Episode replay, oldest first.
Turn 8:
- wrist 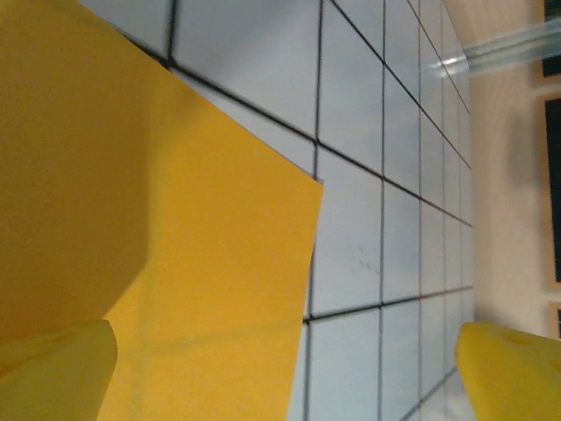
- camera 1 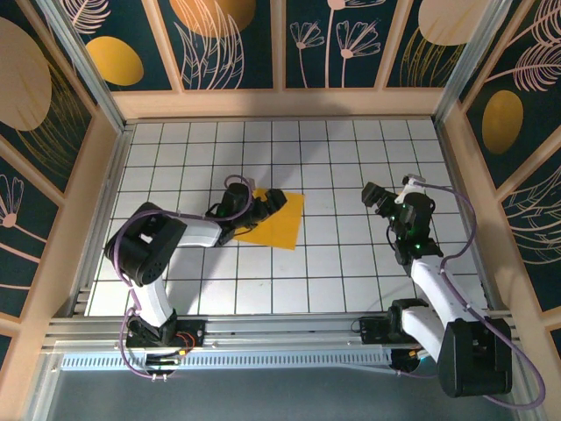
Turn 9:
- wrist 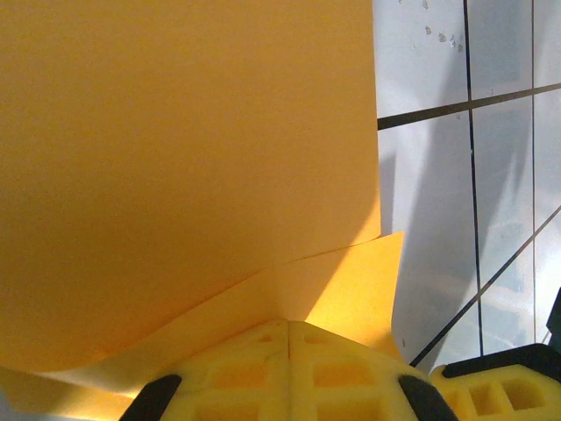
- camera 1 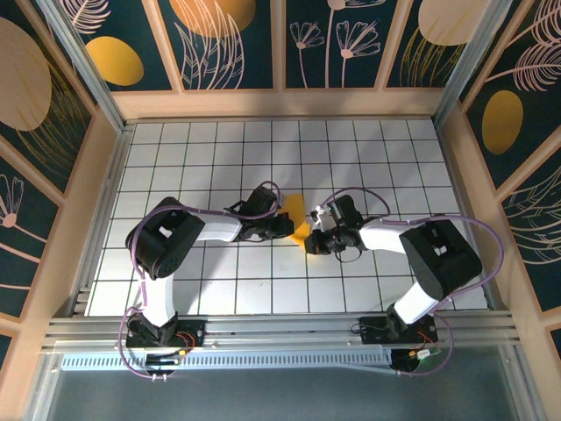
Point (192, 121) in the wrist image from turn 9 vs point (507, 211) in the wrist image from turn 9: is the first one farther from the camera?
No.

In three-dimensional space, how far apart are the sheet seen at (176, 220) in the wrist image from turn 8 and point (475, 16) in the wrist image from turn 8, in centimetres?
Around 65.1 cm.

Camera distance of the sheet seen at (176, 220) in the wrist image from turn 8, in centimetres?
Around 12.5 cm.

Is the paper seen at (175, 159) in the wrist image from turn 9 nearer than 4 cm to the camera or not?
No.

